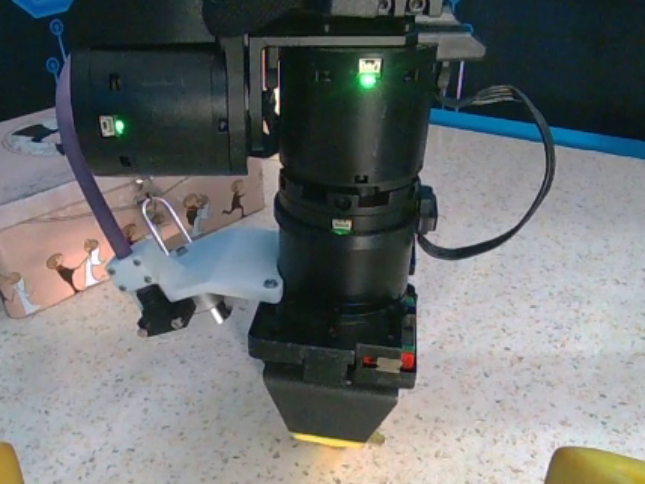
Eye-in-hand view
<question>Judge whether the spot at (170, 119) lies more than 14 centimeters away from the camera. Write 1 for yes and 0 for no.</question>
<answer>1</answer>
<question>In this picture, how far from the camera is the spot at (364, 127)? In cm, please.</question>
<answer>19.8 centimeters from the camera.</answer>
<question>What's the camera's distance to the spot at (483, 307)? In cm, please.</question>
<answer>40.5 centimeters.</answer>
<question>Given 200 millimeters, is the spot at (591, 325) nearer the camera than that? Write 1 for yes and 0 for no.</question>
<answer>0</answer>
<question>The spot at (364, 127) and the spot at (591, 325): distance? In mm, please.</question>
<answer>Around 264 millimeters.</answer>
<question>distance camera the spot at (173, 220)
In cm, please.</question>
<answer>Depth: 44.8 centimeters.</answer>
